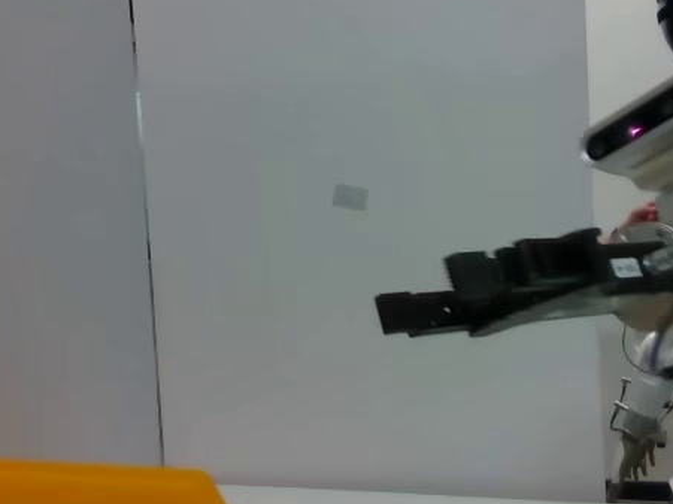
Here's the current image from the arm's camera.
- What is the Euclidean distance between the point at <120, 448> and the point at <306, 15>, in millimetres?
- 413 mm or so.
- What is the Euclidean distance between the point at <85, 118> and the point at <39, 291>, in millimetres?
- 158 mm or so.
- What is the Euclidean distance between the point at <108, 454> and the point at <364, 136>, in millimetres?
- 352 mm or so.
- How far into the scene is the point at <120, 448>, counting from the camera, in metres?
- I'd estimate 0.793 m.
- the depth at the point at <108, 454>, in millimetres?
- The camera is 773 mm from the point at <108, 454>.
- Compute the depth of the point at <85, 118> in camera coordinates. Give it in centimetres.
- Estimated at 74.8 cm.
